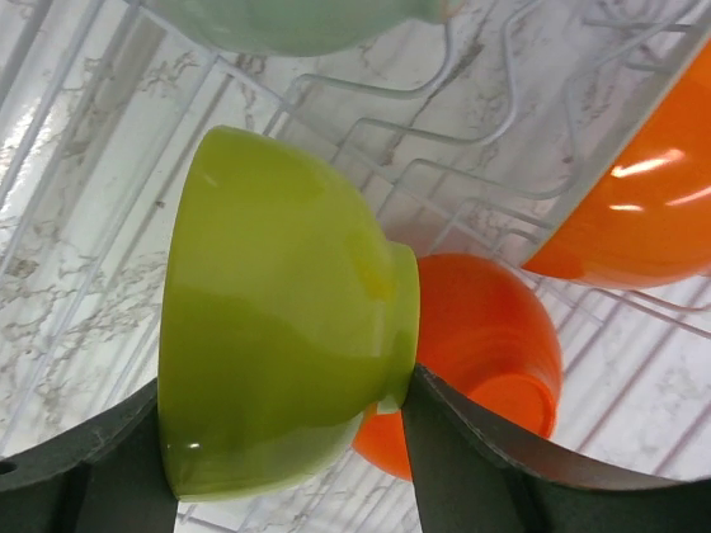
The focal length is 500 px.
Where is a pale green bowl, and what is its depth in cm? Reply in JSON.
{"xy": [288, 328], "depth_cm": 10.8}
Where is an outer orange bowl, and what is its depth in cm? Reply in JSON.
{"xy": [639, 232], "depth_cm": 14.7}
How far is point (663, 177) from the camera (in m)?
0.14
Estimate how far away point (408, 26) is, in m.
0.22
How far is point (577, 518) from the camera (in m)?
0.05
